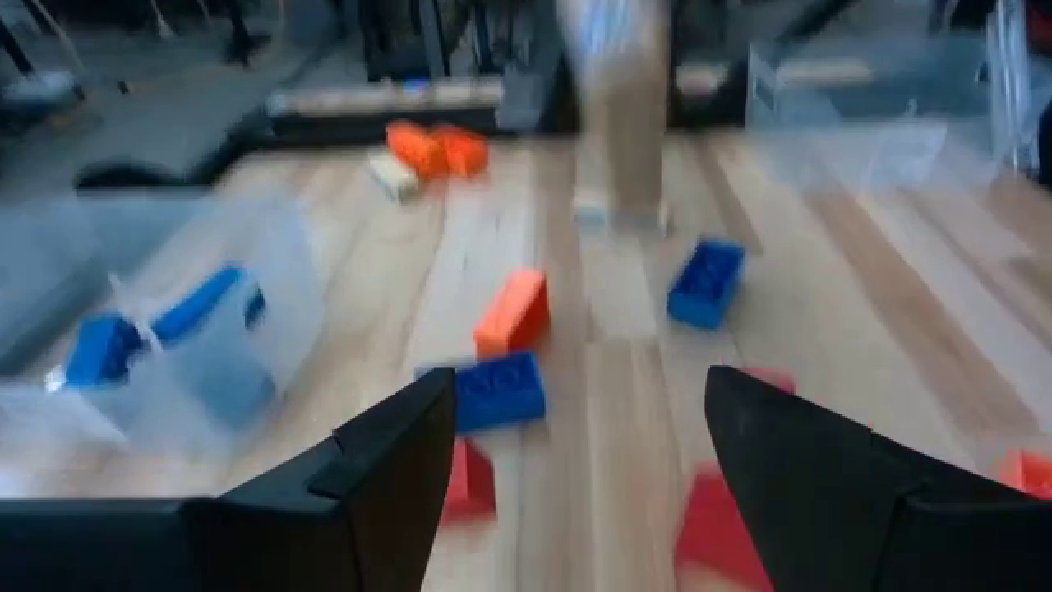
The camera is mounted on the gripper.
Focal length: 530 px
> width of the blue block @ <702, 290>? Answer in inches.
1.4 inches
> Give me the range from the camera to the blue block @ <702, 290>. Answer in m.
0.322 metres
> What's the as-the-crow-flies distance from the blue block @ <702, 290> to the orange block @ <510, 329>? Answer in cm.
12.1 centimetres
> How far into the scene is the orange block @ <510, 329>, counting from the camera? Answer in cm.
29.4 centimetres
